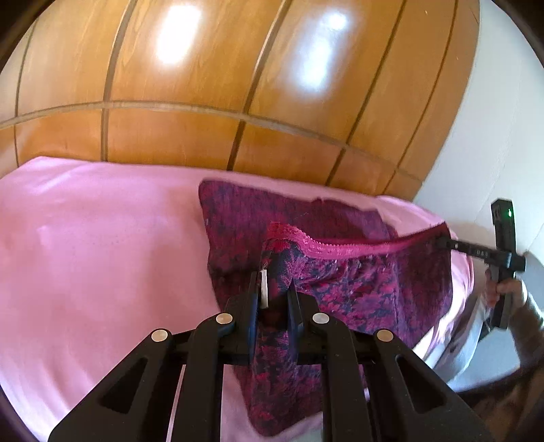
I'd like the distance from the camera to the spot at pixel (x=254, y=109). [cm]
48.0 cm
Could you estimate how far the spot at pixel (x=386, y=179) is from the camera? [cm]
84.0 cm
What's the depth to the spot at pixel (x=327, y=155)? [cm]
65.4 cm
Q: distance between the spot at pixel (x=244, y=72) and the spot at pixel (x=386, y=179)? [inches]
29.5 in
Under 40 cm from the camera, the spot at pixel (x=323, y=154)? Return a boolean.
false
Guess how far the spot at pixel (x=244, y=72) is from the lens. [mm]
405 mm
